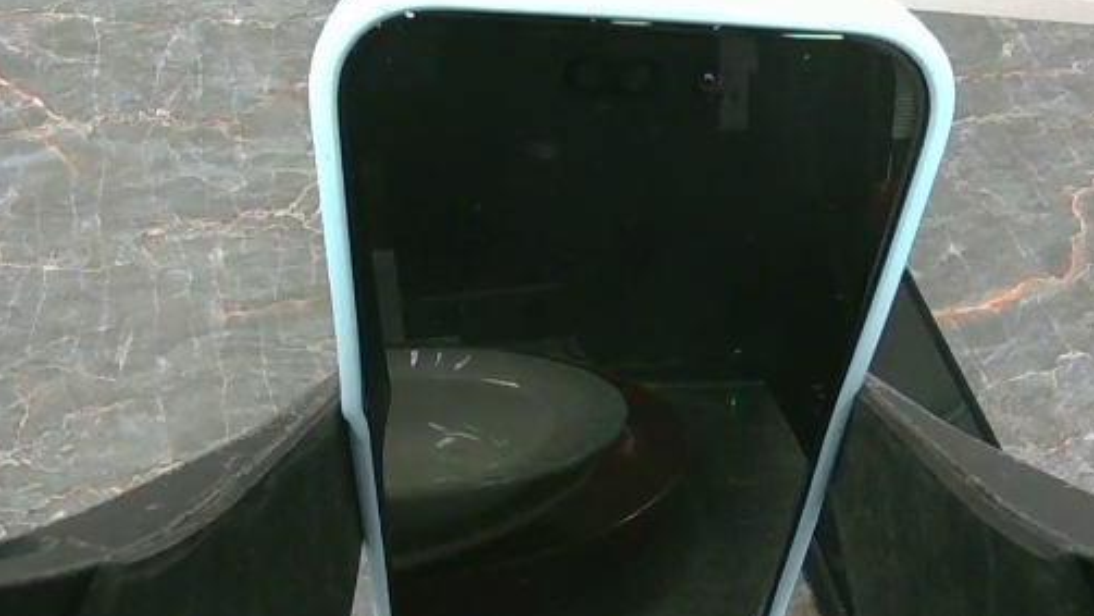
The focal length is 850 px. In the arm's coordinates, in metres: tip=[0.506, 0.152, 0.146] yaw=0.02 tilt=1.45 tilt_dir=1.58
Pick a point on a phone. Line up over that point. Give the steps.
Phone: pixel (623, 194)
Going straight down, the gripper lands at: (604, 385)
Offset right in the image ≈ -0.002 m
Offset up in the image ≈ 0.001 m
Image right, in the arm's axes = (cos(yaw), sin(yaw)) = (cos(0.02), sin(0.02)) = (1.000, 0.020)
Image up, in the arm's axes = (-sin(yaw), cos(yaw)) = (-0.020, 1.000)
Move = offset right × image right + offset up × image up = -0.002 × (1.000, 0.020) + 0.001 × (-0.020, 1.000) = (-0.002, 0.001) m
Target = tip + move = (0.506, 0.152) + (-0.002, 0.001) = (0.504, 0.153) m
Distance to move = √((-0.002)² + 0.001²) = 0.002 m
Already lined up (within 0.02 m)? 0.002 < 0.02, so yes
